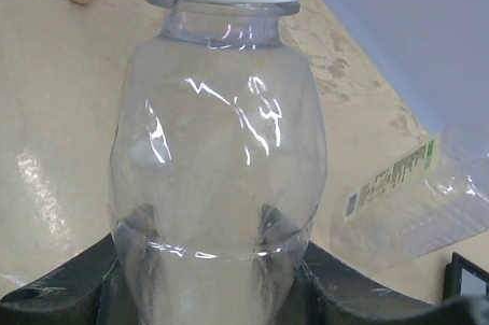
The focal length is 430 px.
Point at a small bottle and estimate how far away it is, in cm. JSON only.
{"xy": [461, 184], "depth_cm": 34.7}
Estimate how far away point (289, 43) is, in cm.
62.2
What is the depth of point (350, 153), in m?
0.560
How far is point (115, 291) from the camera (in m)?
0.080
